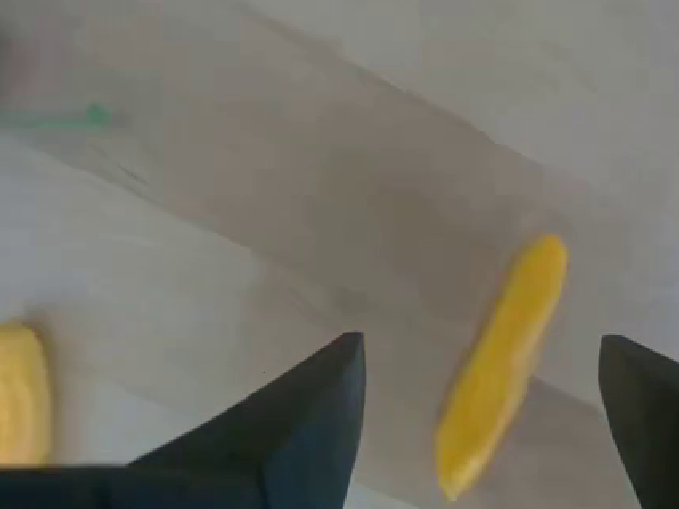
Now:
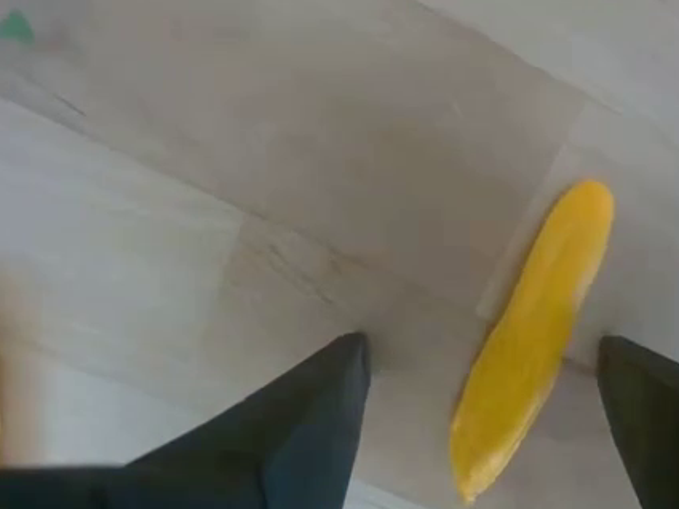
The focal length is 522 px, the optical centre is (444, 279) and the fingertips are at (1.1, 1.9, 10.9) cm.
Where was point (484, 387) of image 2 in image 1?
[463, 404]
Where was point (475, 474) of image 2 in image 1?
[456, 477]
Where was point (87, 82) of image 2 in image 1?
[147, 155]
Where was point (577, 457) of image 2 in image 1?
[542, 461]
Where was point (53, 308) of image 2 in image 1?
[100, 336]
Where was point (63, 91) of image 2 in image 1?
[127, 162]
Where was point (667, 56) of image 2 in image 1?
[605, 140]
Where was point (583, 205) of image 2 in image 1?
[544, 256]
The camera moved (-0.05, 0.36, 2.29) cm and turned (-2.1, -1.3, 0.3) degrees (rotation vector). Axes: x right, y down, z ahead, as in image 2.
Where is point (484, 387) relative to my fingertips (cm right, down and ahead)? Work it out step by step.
Same point in image 1: (463, 404)
Lens distortion: small
Without the rotation = (463, 404) rotated by (2.1, 1.3, -0.3) degrees = (475, 384)
Parallax in x = 475 − 484 = -9 px, too small to triangulate
Depth ≈ 10.6 cm
Right of the camera = (x − centre x) × depth ÷ focal length = (484 − 444) × 10.6 ÷ 522 = 0.8 cm
Down from the camera = (y − centre y) × depth ÷ focal length = (387 − 279) × 10.6 ÷ 522 = 2.2 cm
Offset = (right, down, depth) − fingertips = (0.8, 2.2, 10.6) − (1.1, 1.9, 10.9) = (-0.3, 0.3, -0.3) cm
Is that point where the fingertips would close? yes
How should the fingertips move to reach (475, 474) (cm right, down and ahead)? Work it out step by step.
Same point in image 1: (456, 477)
Lens distortion: small
Without the rotation = (456, 477) rotated by (2.1, 1.3, -0.3) degrees = (469, 455)
Parallax in y = 455 − 474 = -19 px
Pixels from centre = 455 − 279 = 176 px
Depth = (focal length × move down − pixels from centre × move ahead) ÷ parallax = (522 × 0.36 − 176 × 2.29) ÷ (-19) = (187.92 − 403.04) ÷ (-19) = -215.12 ÷ (-19) = 11.3 cm
Right of the camera = (x − centre x) × depth ÷ focal length = (475 − 444) × 11.3 ÷ 522 = 0.7 cm
Down from the camera = (y − centre y) × depth ÷ focal length = (474 − 279) × 11.3 ÷ 522 = 4.2 cm
Offset = (right, down, depth) − fingertips = (0.7, 4.2, 11.3) − (1.1, 1.9, 10.9) = (-0.4, 2.3, 0.4) cm
Is that point where the fingertips would close? no
